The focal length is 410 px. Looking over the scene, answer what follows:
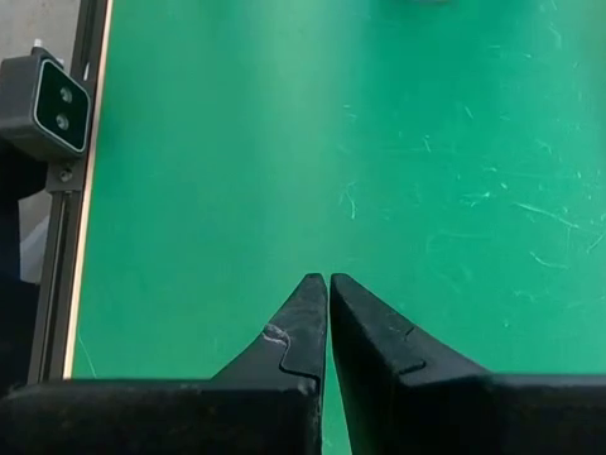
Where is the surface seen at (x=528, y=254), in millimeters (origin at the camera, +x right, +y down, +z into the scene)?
(128, 15, 234)

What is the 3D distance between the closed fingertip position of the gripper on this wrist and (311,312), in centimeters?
3.0

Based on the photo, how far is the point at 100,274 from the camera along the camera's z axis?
0.241 meters

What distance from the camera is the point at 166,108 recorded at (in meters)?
0.270

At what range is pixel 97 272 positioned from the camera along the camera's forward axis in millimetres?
242

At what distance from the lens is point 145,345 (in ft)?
0.751

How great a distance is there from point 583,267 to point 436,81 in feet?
0.463

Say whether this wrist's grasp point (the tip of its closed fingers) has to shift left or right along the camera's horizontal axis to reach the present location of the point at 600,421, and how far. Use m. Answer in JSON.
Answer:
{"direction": "right", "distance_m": 0.018}

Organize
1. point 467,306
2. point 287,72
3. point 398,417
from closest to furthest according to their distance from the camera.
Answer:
point 398,417, point 467,306, point 287,72

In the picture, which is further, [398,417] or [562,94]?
[562,94]

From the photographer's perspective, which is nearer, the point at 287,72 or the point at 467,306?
the point at 467,306

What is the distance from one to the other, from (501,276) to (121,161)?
24.0 centimetres

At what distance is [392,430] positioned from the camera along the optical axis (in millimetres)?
61

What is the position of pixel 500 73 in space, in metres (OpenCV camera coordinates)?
(0.127, -0.099, 0.265)

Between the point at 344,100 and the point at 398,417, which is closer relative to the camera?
the point at 398,417

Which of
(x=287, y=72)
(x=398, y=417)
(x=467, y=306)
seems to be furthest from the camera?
(x=287, y=72)

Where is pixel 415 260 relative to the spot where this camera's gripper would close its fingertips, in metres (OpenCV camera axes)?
(0.056, 0.000, 0.126)

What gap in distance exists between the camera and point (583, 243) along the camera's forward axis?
0.234 m

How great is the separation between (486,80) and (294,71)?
0.408ft

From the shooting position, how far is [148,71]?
10.96 inches

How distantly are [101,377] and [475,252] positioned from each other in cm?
22.2

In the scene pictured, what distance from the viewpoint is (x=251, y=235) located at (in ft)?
0.800

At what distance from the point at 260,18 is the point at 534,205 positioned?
0.712 ft

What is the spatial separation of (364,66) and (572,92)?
13.2cm

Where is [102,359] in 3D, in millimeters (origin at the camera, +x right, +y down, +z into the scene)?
(-113, 74, 228)

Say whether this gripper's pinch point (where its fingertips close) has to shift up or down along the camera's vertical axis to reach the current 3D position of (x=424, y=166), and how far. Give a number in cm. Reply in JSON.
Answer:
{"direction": "up", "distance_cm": 5.6}

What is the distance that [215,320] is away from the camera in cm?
23.1
